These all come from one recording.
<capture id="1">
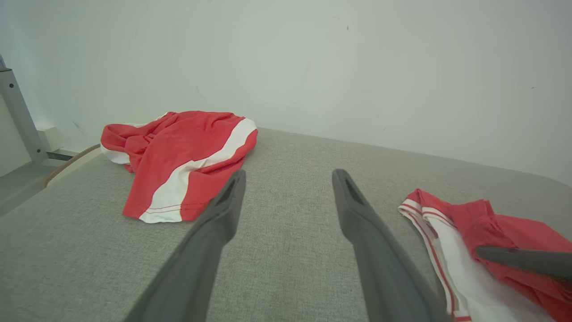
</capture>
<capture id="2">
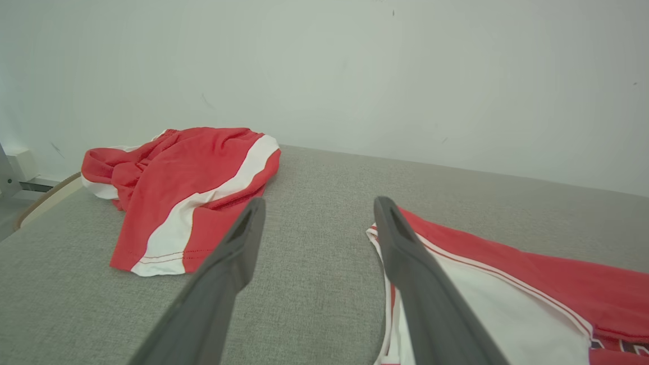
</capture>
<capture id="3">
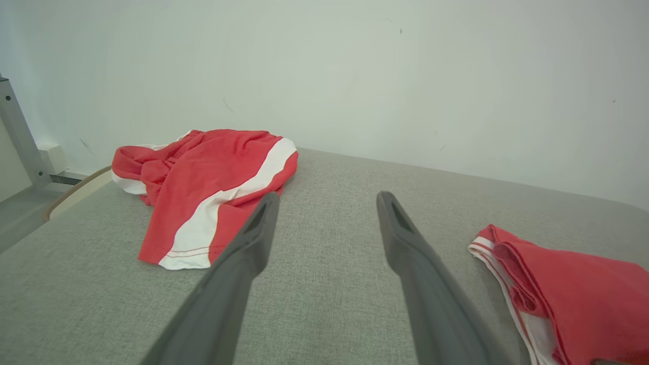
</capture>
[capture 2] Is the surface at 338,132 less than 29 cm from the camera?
no
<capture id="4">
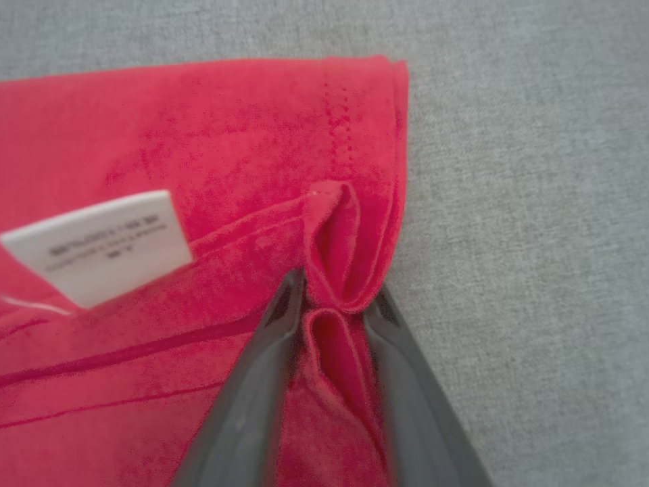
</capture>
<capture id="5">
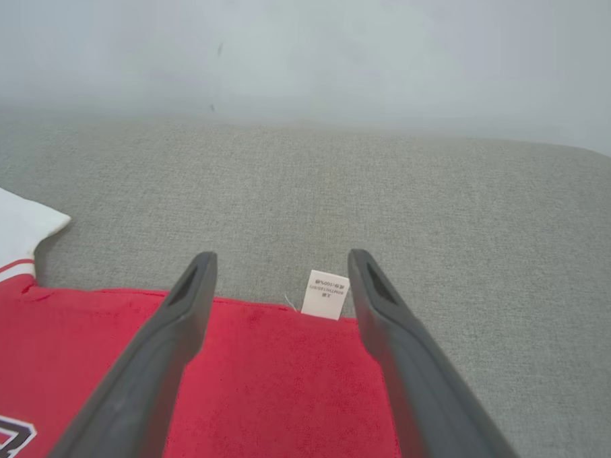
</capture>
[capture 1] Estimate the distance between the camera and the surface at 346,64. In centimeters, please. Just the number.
59.1
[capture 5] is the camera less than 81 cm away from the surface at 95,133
yes
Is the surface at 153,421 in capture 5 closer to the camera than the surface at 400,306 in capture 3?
yes
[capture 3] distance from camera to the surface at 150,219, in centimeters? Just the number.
26.3
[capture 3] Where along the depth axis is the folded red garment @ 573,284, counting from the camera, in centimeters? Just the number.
20.7
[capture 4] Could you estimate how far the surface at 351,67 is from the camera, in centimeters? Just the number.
10.5
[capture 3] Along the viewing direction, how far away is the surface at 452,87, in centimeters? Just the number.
58.0
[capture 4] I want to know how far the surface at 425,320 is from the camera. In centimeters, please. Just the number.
9.3
